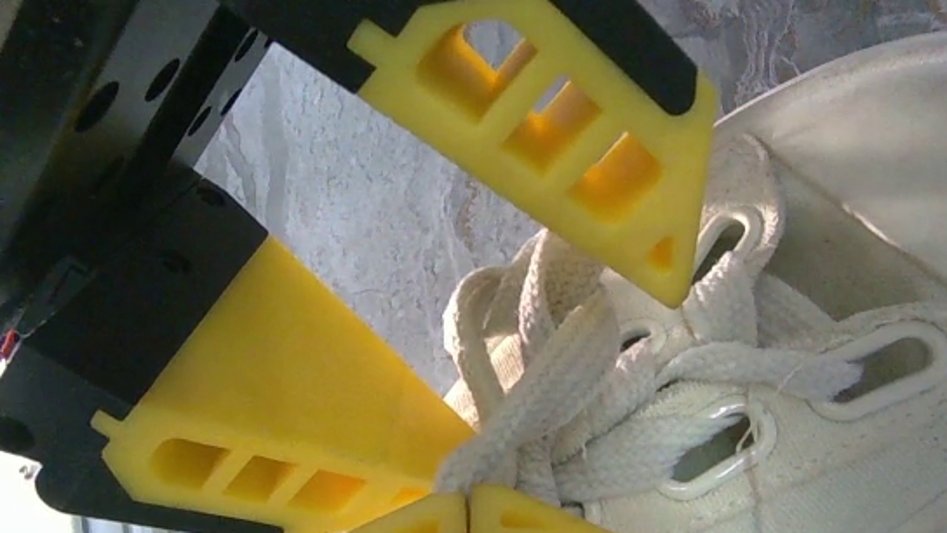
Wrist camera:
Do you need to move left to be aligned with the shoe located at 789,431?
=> Nope
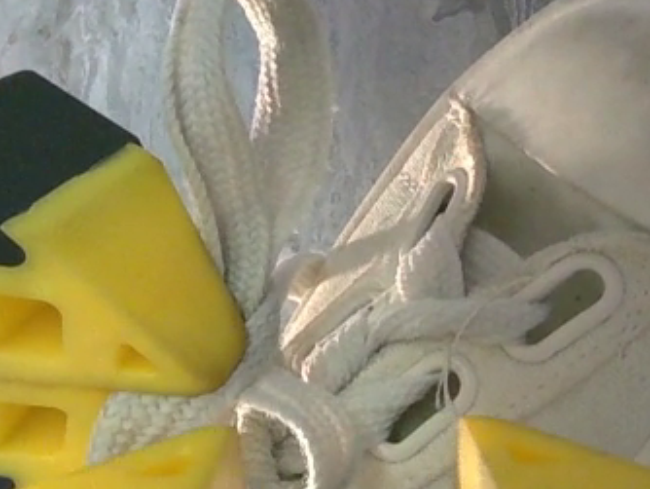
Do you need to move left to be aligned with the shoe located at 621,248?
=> Nope
